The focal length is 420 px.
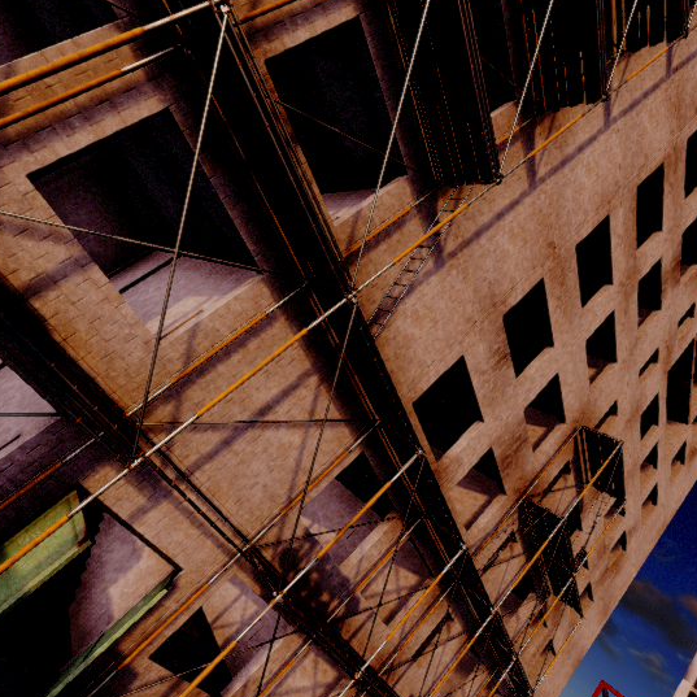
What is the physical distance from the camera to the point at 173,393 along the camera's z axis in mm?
7209

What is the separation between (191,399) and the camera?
7428 mm

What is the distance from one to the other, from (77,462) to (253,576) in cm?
484

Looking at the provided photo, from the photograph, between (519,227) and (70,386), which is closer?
(70,386)

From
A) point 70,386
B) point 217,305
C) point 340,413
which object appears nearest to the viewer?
point 70,386

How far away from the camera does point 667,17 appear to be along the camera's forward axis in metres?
11.3

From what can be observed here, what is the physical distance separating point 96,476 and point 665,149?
20.7 m

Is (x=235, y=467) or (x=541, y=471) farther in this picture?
(x=541, y=471)

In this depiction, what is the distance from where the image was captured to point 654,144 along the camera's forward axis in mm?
15401

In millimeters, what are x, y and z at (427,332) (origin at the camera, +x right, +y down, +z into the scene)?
(2007, -385, 10718)

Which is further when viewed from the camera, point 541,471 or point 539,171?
point 541,471

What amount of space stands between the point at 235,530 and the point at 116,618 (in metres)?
3.11

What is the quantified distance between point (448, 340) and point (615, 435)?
14266 millimetres

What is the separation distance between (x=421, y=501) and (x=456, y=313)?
5.32 metres

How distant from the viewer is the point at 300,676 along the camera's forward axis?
13.5 meters

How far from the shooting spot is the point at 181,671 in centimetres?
890

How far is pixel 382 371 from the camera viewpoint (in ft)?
25.2

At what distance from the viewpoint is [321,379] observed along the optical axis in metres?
9.05

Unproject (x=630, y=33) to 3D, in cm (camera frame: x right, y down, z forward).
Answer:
(776, -870, 1201)

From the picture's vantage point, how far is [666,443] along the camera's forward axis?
27467 mm

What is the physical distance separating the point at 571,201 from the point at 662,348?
12.6m

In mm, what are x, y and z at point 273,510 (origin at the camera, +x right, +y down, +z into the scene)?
(-1694, 3631, 9117)

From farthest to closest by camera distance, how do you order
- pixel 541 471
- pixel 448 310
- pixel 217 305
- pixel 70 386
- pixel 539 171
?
1. pixel 541 471
2. pixel 539 171
3. pixel 448 310
4. pixel 217 305
5. pixel 70 386
